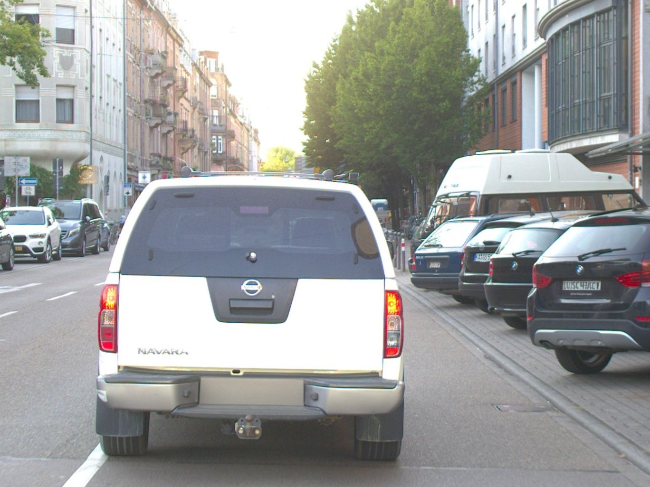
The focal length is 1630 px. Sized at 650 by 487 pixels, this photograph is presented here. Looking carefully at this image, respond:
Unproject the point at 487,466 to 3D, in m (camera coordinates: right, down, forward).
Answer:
(1.02, 1.39, 10.17)

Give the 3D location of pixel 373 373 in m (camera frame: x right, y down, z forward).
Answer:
(0.26, 0.70, 8.84)

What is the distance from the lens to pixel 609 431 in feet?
38.4

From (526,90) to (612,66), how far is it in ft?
84.2

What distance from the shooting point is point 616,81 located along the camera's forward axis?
4537 centimetres

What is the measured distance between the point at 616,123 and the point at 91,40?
35997 mm

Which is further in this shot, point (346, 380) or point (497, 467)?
point (497, 467)

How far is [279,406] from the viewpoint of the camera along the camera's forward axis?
885cm

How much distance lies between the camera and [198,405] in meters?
8.84

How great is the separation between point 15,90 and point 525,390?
62585 mm

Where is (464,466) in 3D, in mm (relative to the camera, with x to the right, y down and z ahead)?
(872, 1380, 10142)

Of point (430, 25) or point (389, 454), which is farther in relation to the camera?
point (430, 25)

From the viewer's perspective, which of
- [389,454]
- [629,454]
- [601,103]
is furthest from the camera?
[601,103]

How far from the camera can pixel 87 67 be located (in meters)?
75.3

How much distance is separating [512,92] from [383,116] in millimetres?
7998

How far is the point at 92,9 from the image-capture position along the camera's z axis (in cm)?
7543

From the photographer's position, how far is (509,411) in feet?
43.2

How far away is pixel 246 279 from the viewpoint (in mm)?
8813

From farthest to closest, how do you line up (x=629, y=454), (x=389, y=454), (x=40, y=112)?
1. (x=40, y=112)
2. (x=629, y=454)
3. (x=389, y=454)

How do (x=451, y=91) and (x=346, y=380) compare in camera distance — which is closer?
(x=346, y=380)

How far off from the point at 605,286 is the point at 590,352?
41.9 inches

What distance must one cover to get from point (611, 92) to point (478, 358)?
95.3ft

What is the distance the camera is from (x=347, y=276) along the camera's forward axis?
8801 millimetres
